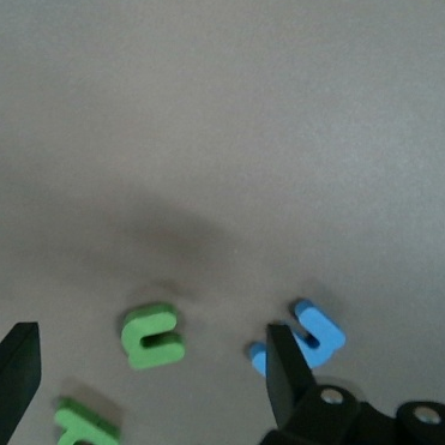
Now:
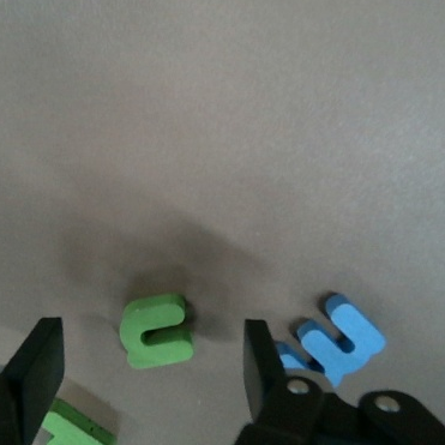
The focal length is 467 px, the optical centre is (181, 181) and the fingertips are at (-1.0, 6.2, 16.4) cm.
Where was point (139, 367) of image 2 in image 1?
[139, 368]
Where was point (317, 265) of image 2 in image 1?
[286, 275]
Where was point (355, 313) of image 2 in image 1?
[319, 315]
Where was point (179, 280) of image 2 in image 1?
[169, 288]
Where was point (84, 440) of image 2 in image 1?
[93, 433]
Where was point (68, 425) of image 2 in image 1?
[79, 419]
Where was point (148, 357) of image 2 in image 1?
[146, 358]
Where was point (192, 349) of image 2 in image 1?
[183, 350]
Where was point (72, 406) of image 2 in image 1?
[81, 403]
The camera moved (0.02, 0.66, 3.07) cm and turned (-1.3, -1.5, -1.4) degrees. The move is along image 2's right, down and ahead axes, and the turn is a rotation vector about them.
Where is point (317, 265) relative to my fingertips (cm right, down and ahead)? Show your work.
Same point in image 1: (286, 275)
Lens distortion: small
With the camera's turn undone = (286, 275) rotated by (1.3, 1.5, 1.4) degrees = (296, 267)
Shift in x = 296 − 317 = -21 px
Pixels from centre = 296 − 181 = 115 px
Depth = (focal length × move right − pixels from centre × move ahead) / shift = (467 × 0.02 − 115 × 3.07) / (-21) = (9.34 − 353.05) / (-21) = -343.71 / (-21) = 16.4 cm
Right of the camera = (x − centre x) × depth / focal length = (317 − 181) × 16.4 / 467 = 4.8 cm
Down from the camera = (y − centre y) × depth / focal length = (265 − 181) × 16.4 / 467 = 2.9 cm
Offset = (right, down, depth) − fingertips = (4.8, 2.9, 16.4) − (-1.0, 6.2, 16.4) = (5.8, -3.3, 0.0) cm
Is that point where the fingertips would close? no
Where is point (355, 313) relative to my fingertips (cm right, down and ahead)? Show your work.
Same point in image 1: (319, 315)
Lens distortion: small
With the camera's turn undone = (319, 315) rotated by (1.3, 1.5, 1.4) degrees = (328, 308)
Shift in x = 328 − 355 = -27 px
Pixels from centre = 328 − 181 = 147 px
Depth = (focal length × move right − pixels from centre × move ahead) / shift = (467 × 0.02 − 147 × 3.07) / (-27) = (9.34 − 451.29) / (-27) = -441.95 / (-27) = 16.4 cm
Right of the camera = (x − centre x) × depth / focal length = (355 − 181) × 16.4 / 467 = 6.1 cm
Down from the camera = (y − centre y) × depth / focal length = (313 − 181) × 16.4 / 467 = 4.6 cm
Offset = (right, down, depth) − fingertips = (6.1, 4.6, 16.4) − (-1.0, 6.2, 16.4) = (7.1, -1.6, 0.0) cm
Is that point where the fingertips would close? no
